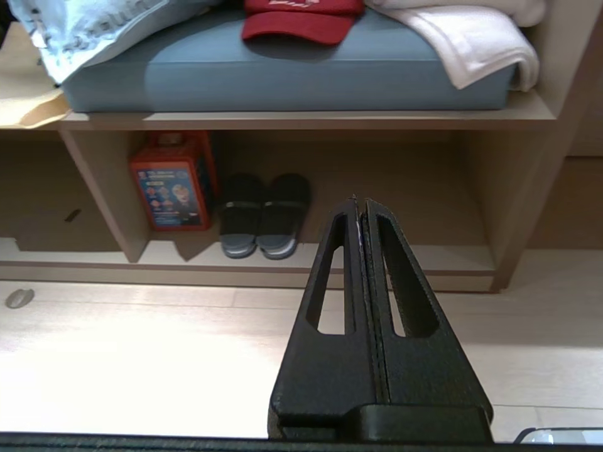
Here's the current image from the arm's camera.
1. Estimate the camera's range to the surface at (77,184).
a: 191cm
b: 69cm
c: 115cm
c
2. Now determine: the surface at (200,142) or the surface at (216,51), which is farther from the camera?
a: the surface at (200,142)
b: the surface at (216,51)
a
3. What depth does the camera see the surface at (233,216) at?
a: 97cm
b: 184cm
a
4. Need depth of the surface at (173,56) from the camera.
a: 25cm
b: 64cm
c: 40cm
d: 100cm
b
